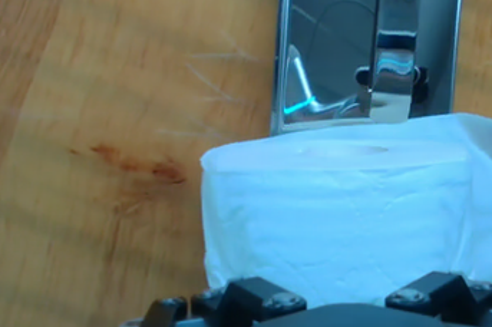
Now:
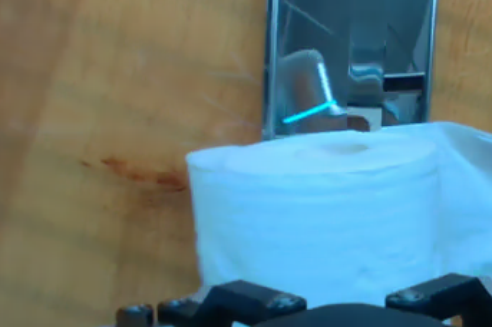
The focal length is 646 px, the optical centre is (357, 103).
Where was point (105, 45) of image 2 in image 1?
[98, 22]
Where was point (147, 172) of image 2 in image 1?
[141, 162]
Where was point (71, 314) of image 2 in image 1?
[54, 317]
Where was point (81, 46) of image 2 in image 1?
[71, 23]
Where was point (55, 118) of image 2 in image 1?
[41, 101]
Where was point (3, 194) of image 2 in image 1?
out of view
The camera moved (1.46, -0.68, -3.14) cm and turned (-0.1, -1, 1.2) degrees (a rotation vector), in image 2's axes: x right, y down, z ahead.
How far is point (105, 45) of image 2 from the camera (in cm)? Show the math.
Match in image 1: (98, 22)
Lens distortion: small
Corrected for the turn = (98, 22) rotated by (0.1, 1, -1.2) degrees = (109, 27)
Parallax in y = 27 - 45 = -18 px
Pixels from centre = 27 - 103 = -76 px
Depth = (focal length * move down - pixels from centre * move ahead) / parallax = (646 * (-0.68) - (-76) * (-3.14)) / (-18) = (-439.28 - 238.64) / (-18) = -677.92 / (-18) = 37.7 cm
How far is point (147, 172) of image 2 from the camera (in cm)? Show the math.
Match in image 1: (141, 162)
Lens distortion: small
Corrected for the turn = (141, 162) rotated by (0.1, 1, -1.2) degrees = (155, 165)
Parallax in x = 155 - 147 = 8 px, too small to triangulate
Estimated depth: about 38.8 cm
